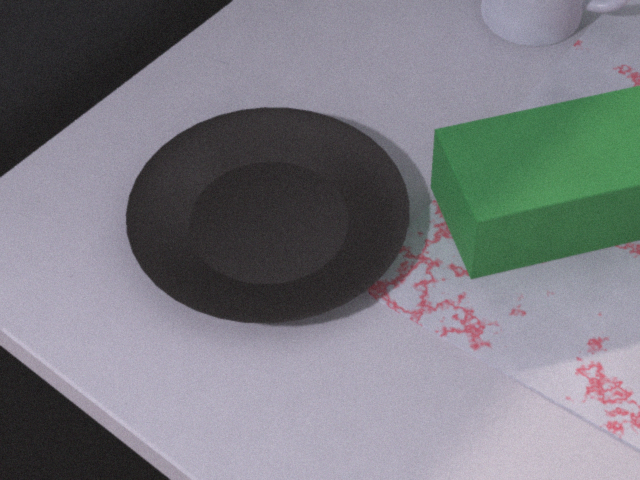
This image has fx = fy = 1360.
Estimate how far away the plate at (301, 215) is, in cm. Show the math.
Actual size ≈ 19.2 cm
Edge pixels: (126, 215), (409, 215)
Size in the image = 409 − 126 = 283 px
Distance = focal length × actual size / size in the image = 1360 × 19.2 / 283 = 92.3 cm
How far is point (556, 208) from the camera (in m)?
0.87
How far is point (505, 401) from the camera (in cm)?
84.4
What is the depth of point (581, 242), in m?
0.90
